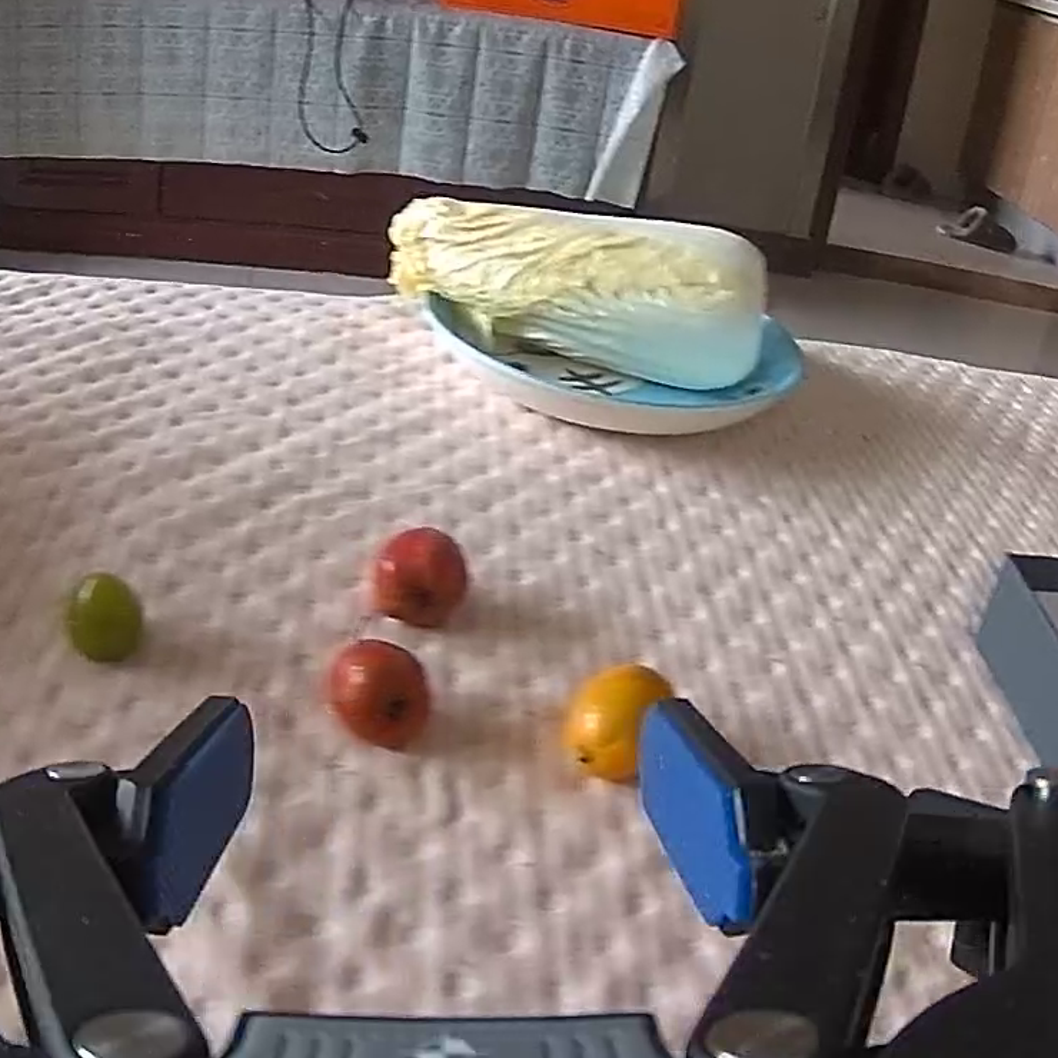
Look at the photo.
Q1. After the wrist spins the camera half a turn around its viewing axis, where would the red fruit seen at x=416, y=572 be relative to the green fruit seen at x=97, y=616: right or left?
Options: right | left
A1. left

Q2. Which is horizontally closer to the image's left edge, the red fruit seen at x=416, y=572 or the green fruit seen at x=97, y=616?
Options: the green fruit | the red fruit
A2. the green fruit

